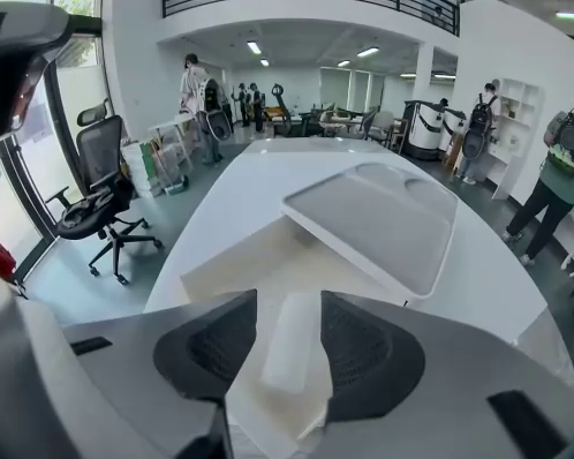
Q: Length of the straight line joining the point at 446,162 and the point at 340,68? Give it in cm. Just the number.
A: 498.9
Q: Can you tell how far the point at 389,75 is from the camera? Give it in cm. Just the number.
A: 474.8
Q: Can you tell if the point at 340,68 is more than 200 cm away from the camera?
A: Yes.
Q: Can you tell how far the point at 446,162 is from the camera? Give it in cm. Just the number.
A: 245.6
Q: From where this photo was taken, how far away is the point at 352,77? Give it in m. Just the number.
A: 4.691
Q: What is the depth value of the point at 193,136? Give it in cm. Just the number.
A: 305.1
